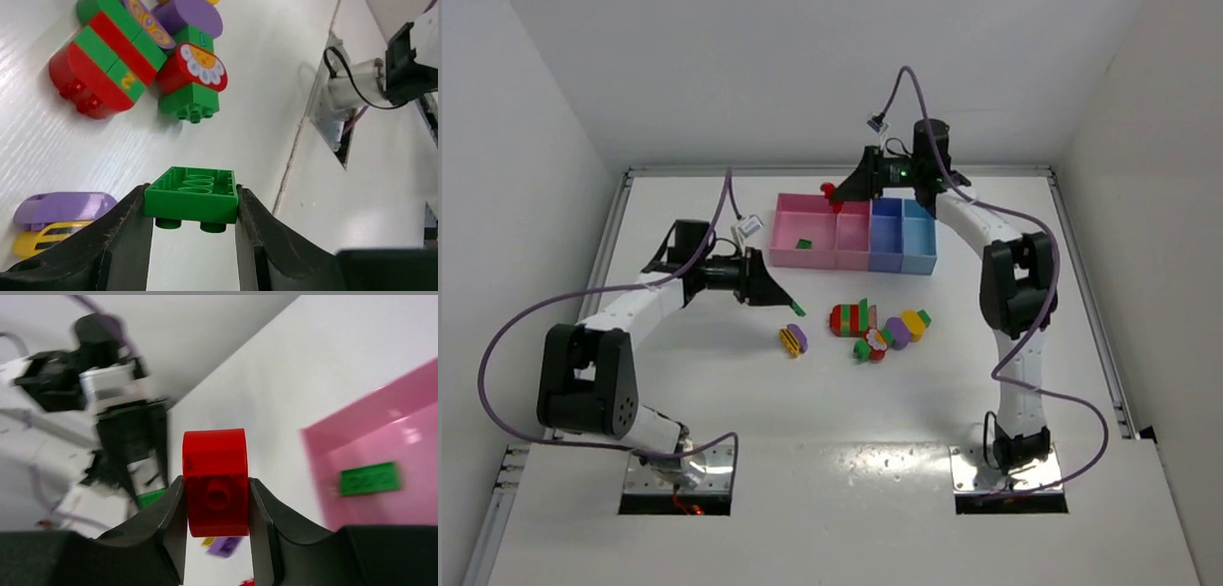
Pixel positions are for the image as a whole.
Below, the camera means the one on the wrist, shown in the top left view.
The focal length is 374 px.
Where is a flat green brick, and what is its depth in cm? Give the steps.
Location: (191, 195)
Edges: (144, 195), (238, 201)
Apparent size = √((238 - 144)² + (201 - 195)²) = 94 px
Real size ≈ 3.2 cm
Depth = focal length × real size / apparent size = 374 × 3.2 / 94 = 12.7 cm
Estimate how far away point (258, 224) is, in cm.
10.2
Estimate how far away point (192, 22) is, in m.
0.34
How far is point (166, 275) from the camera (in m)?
0.32
